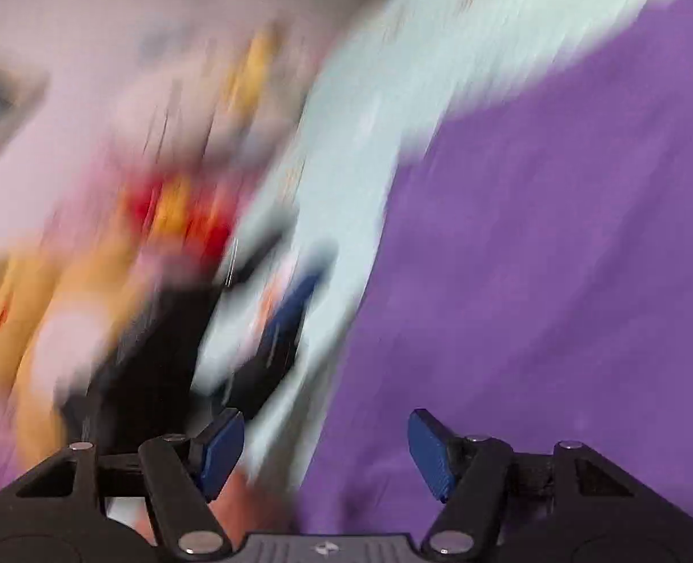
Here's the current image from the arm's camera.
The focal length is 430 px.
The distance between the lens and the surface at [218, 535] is 5.5 centimeters.
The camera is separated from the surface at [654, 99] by 12.9 centimeters.
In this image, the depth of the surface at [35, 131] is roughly 115.9 centimeters.
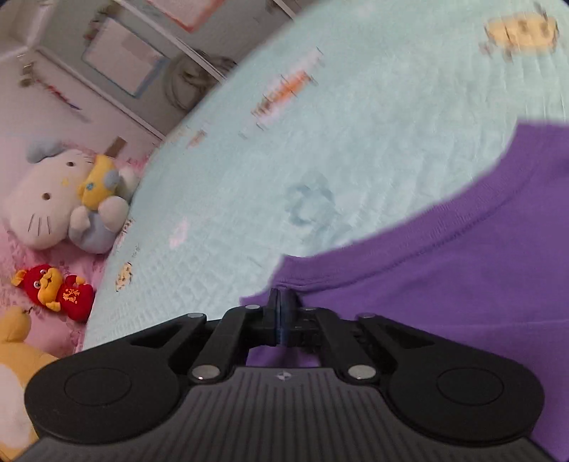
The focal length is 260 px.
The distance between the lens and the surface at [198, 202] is 35.1 centimeters.
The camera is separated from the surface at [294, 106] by 29.7 centimeters.
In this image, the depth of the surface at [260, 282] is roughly 18.7 centimeters.
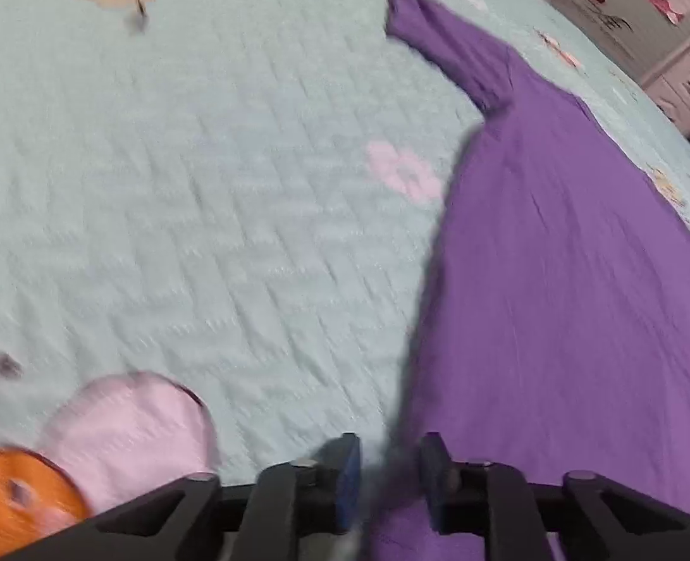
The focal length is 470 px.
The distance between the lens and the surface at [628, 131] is 72.2 centimeters.
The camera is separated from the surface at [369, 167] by 24.5 centimeters.
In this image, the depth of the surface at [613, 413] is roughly 23.1 centimeters.
